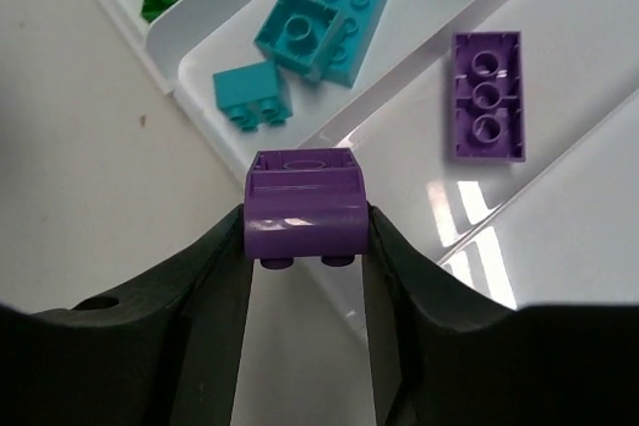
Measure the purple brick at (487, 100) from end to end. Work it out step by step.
True size ≈ 6.2 cm
Opposite edges: (485, 34), (490, 160)
Size in pixels = √((490 − 485)² + (160 − 34)²) = 126 px
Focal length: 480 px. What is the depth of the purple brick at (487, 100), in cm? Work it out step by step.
Depth = focal length × true size / size in pixels = 480 × 6.2 / 126 = 23.6 cm
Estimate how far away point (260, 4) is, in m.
0.280
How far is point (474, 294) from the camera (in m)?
0.082
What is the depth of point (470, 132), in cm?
22.4
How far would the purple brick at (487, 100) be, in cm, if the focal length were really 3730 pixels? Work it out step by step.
Depth = focal length × true size / size in pixels = 3730 × 6.2 / 126 = 183.5 cm
